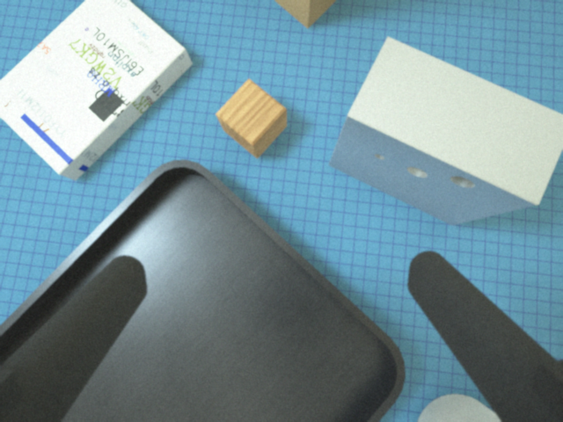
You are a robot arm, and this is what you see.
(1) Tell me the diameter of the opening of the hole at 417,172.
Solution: 1.1 cm.
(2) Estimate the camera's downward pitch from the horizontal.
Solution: 82 deg.
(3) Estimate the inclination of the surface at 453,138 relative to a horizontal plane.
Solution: 0 deg.
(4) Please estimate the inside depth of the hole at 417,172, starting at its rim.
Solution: 0.3 cm.
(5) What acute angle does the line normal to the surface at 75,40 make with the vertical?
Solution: 0 deg.
